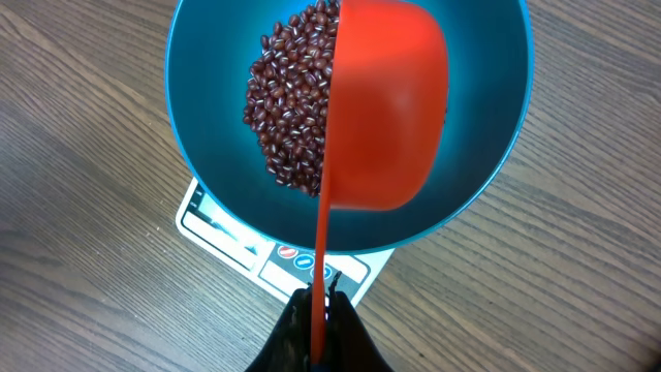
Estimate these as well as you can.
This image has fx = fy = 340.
Which one is farther, camera-wise: the surface at (444,239) or the surface at (115,354)? Answer in a sentence. Of the surface at (444,239) and the surface at (115,354), the more remote from the camera is the surface at (115,354).
Which one is farther, camera-wise: the surface at (67,305) or the surface at (273,158)? Answer in a sentence. Of the surface at (67,305) and the surface at (273,158), the more remote from the camera is the surface at (67,305).
Which one is farther, camera-wise: the surface at (527,121) or the surface at (182,273)? Answer in a sentence. Of the surface at (527,121) and the surface at (182,273), the more remote from the camera is the surface at (182,273).
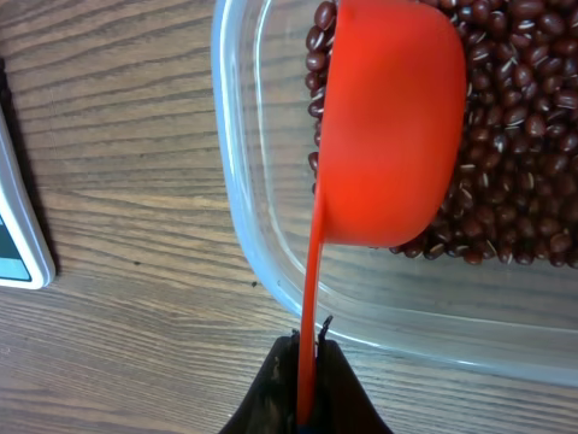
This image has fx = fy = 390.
Which one is farther, camera-wise: the surface at (1,187) or the surface at (223,109)? Answer in a sentence. Of the surface at (1,187) and the surface at (223,109), the more remote from the camera is the surface at (1,187).
Which one is farther, camera-wise: the surface at (127,409) or the surface at (24,99)? Answer in a sentence. Of the surface at (127,409) and the surface at (24,99), the more remote from the camera is the surface at (127,409).
Which one is farther, camera-wise: the surface at (31,304) or the surface at (187,52)? Answer in a sentence. Of the surface at (31,304) and the surface at (187,52), the more remote from the camera is the surface at (31,304).
